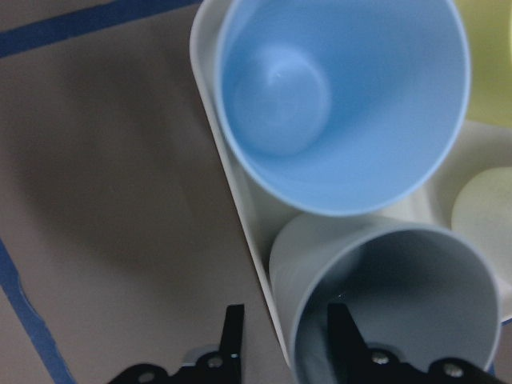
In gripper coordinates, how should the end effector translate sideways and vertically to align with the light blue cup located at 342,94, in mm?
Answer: 25 mm right and 101 mm up.
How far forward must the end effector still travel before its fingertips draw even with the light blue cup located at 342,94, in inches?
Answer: About 0.8 in.
